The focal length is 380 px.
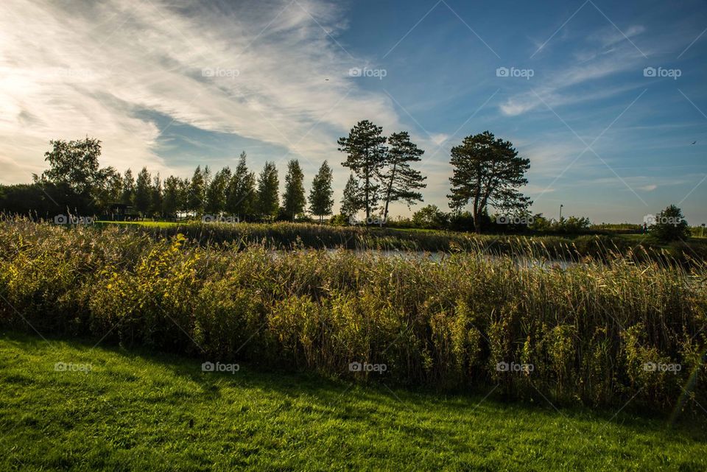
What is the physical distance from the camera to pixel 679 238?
29703mm

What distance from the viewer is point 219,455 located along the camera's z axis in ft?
14.0

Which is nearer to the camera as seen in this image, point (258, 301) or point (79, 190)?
point (258, 301)

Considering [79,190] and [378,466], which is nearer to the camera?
[378,466]

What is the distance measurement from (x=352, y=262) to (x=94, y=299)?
20.6ft

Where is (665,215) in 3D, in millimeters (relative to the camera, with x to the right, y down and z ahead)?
(22775, -1506, 27453)

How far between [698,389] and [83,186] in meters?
63.1

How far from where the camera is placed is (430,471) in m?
4.21

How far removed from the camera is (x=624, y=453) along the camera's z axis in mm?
4859

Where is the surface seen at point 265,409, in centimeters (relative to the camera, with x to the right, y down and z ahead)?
(-125, 248, 536)

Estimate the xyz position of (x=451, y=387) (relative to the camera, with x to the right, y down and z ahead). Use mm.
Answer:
(1731, 2691, 6668)

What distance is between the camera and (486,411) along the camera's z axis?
5.89 meters

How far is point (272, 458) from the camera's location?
4273 mm

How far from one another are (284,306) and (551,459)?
16.9 ft

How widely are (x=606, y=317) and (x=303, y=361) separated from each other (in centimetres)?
609

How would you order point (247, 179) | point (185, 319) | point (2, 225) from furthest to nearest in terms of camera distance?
point (247, 179)
point (2, 225)
point (185, 319)

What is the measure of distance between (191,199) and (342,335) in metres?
75.9

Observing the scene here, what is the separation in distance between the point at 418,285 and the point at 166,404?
5540mm

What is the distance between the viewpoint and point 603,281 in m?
7.91

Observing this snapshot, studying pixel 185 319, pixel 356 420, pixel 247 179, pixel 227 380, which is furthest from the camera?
pixel 247 179

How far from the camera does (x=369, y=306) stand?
7.41 m

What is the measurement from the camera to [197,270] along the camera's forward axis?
402 inches

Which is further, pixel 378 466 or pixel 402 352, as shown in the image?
pixel 402 352
